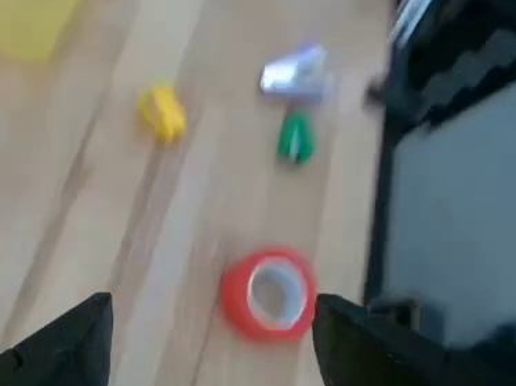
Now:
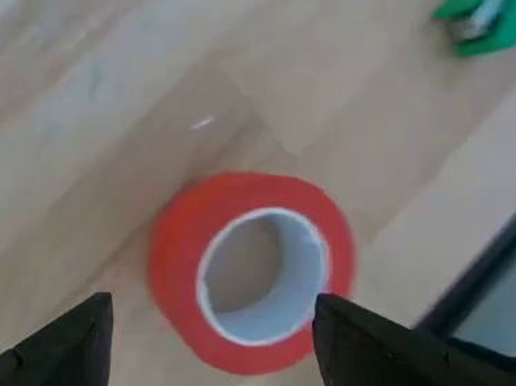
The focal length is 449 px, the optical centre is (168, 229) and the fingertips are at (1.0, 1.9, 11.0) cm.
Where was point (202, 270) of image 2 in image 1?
[248, 304]
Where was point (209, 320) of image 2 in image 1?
[262, 324]
